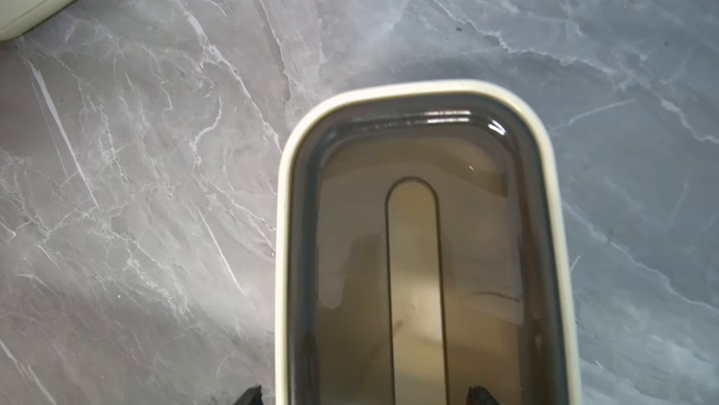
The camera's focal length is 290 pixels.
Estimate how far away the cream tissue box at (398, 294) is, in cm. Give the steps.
True size ≈ 12.1 cm
Endpoints: (276, 301), (571, 286)
Apparent size = sqrt((571 - 276)^2 + (301 - 286)^2) = 295 px
Depth = focal length * true size / apparent size = 290 * 12.1 / 295 = 11.9 cm
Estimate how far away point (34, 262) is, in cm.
21.9
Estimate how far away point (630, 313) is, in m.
0.175
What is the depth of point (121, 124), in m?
0.223
